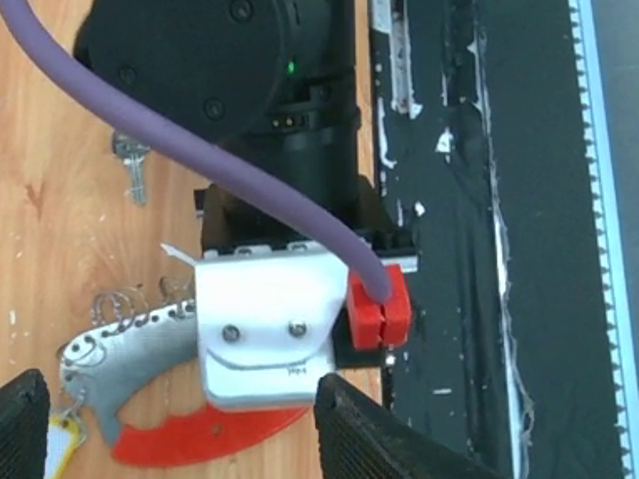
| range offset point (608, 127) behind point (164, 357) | 64 millimetres. |
